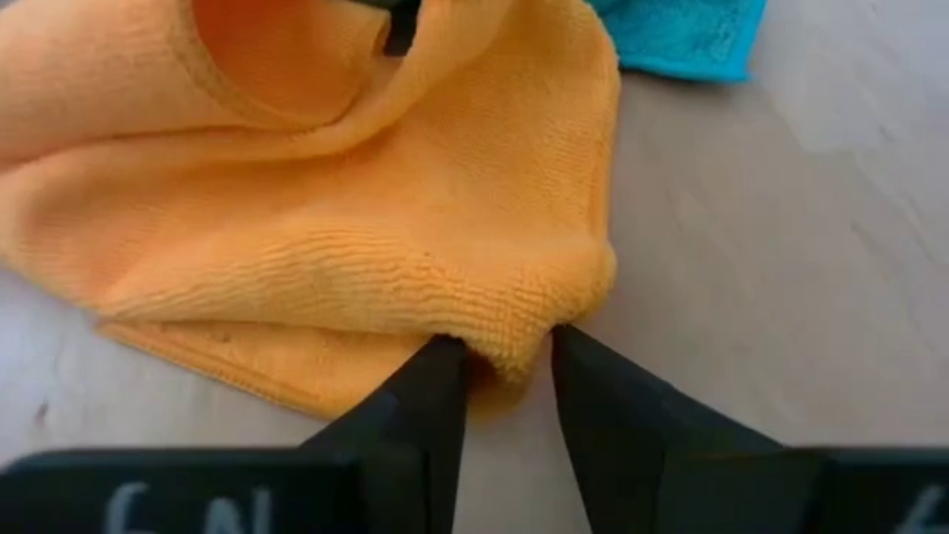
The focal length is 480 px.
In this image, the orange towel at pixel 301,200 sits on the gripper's left.
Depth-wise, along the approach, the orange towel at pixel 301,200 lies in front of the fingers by 4.0 centimeters.
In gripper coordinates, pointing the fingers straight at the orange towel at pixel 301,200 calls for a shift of 6.0 centimeters left and 2.5 centimeters up.
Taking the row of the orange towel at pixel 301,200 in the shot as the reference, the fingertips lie below it.
